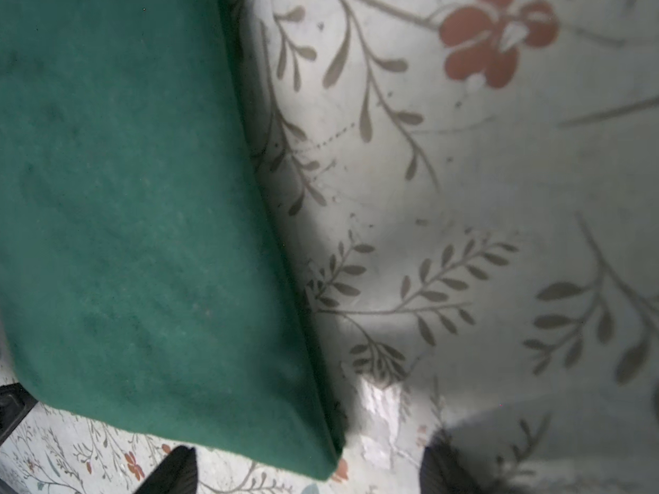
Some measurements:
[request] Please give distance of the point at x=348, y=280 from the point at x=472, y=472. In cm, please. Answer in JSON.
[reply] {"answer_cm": 5.5}
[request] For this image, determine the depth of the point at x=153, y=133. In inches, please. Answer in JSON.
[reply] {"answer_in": 4.1}
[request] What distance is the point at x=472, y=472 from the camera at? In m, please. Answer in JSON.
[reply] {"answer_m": 0.090}
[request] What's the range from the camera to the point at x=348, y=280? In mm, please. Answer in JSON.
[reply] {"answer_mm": 98}
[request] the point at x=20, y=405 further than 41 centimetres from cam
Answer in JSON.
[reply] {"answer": false}
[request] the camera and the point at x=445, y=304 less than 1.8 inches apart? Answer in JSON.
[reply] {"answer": false}
